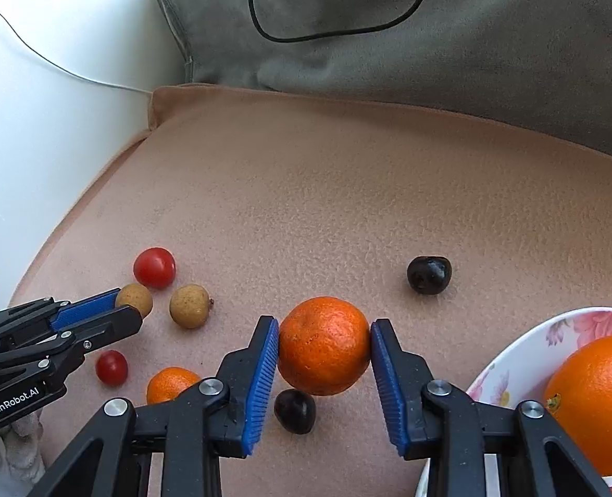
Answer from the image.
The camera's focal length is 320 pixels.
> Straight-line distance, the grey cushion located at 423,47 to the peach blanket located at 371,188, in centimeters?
11.7 centimeters
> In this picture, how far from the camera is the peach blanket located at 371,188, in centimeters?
23.0 centimeters
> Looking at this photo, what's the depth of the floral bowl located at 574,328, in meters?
0.112 meters
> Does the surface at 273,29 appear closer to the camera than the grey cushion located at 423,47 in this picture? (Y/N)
N
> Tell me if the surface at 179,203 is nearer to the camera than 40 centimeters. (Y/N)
Y
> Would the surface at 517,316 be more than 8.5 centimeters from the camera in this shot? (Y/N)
Y
